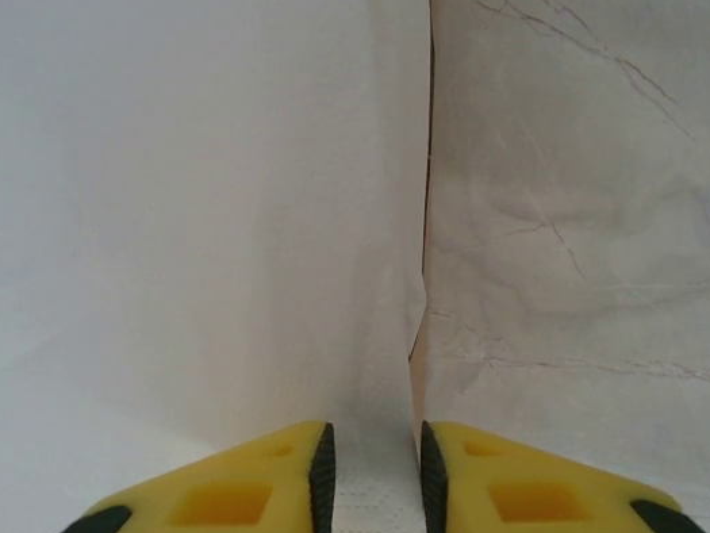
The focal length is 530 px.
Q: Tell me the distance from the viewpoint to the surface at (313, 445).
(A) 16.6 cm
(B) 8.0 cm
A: (B) 8.0 cm
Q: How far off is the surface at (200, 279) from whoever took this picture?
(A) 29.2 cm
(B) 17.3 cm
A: (B) 17.3 cm
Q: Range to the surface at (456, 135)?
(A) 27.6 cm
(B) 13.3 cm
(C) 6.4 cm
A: (B) 13.3 cm
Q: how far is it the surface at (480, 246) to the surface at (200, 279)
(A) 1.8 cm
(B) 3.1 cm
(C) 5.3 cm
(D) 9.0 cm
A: (D) 9.0 cm
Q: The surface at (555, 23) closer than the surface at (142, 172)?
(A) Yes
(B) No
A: (A) Yes
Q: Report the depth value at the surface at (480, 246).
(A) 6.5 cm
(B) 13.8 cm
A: (B) 13.8 cm
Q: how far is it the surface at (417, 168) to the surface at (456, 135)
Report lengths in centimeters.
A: 1.4 cm
